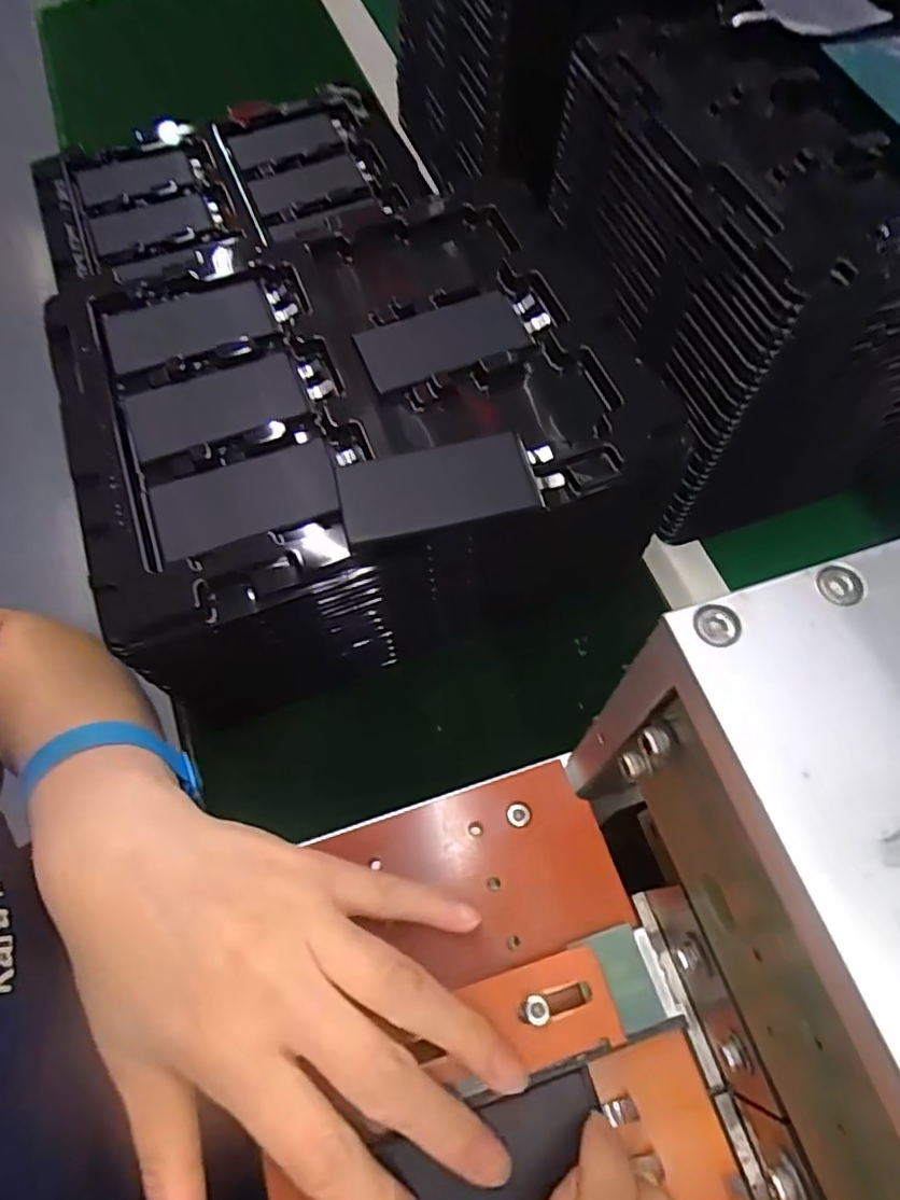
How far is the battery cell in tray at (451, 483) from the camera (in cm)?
29.8
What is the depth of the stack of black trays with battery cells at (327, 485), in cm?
36.4
